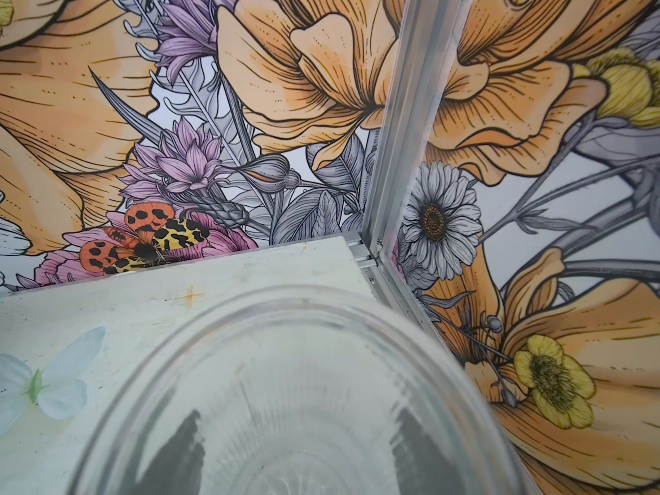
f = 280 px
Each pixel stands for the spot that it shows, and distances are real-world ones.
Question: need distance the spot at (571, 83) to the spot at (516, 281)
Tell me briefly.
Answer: Estimated: 13.2 cm.

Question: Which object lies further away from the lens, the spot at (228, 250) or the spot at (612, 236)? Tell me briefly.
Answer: The spot at (228, 250), it's more distant.

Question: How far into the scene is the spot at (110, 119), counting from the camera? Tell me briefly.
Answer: 23.3 cm or so.

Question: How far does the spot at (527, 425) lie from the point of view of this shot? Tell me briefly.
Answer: Somewhere near 25.3 cm.

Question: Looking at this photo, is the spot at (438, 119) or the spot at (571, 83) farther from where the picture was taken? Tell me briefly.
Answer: It's the spot at (438, 119).

